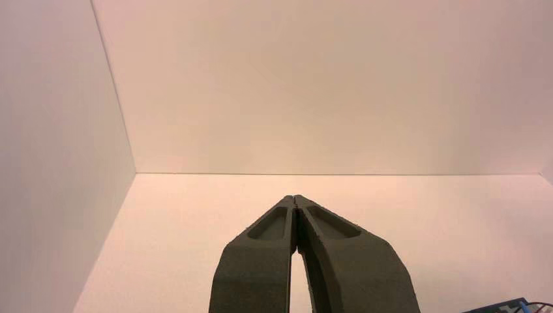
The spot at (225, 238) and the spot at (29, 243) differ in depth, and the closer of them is the spot at (29, 243).
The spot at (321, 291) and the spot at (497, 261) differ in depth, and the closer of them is the spot at (321, 291).
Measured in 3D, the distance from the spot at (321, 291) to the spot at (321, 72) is 518 mm.
